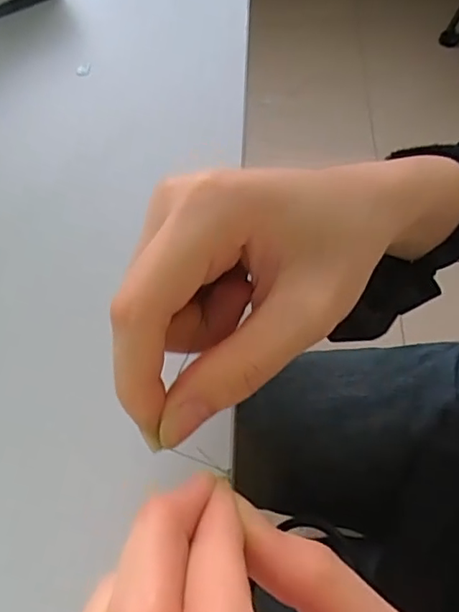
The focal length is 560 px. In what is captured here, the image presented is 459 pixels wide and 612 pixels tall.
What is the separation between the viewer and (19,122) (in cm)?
35.4

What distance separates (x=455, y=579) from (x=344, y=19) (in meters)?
1.42

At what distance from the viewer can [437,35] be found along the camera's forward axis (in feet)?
4.51

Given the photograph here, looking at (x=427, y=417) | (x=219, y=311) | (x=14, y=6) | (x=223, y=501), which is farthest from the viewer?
(x=427, y=417)

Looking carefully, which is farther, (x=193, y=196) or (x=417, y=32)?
(x=417, y=32)

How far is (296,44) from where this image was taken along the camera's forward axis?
54.53 inches

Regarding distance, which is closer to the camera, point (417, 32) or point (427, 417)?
point (427, 417)

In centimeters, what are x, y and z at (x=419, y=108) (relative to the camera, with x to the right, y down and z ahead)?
(48.3, -51.1, 143.5)

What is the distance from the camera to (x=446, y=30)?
1355mm

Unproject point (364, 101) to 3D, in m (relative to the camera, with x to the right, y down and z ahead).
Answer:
(0.338, -0.523, 1.407)

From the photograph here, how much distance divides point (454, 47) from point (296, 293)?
141.4cm

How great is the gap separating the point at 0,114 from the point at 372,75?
4.085 ft

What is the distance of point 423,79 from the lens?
1379 millimetres

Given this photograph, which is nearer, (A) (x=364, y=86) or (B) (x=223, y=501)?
(B) (x=223, y=501)

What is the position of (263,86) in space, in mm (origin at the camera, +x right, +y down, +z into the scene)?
(82, -543, 1340)

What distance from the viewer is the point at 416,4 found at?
139.4 cm

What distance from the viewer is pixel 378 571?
12.91 inches

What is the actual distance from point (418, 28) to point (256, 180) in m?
1.46

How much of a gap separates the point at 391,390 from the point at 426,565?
118 millimetres

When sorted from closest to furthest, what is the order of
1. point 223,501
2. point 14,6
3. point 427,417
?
point 223,501
point 14,6
point 427,417

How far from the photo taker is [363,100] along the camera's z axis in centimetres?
140.7

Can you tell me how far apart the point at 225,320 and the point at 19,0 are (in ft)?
0.91

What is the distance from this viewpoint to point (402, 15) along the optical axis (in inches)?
54.92
